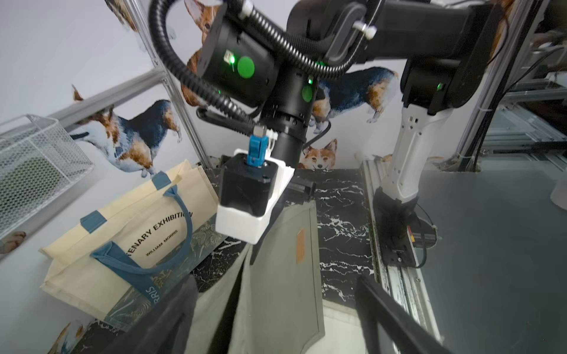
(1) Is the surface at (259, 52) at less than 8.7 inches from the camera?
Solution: Yep
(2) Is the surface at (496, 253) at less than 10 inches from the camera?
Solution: Nope
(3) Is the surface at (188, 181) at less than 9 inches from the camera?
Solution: Nope
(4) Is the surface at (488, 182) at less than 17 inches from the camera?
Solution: Nope
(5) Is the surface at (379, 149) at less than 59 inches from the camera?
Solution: Yep
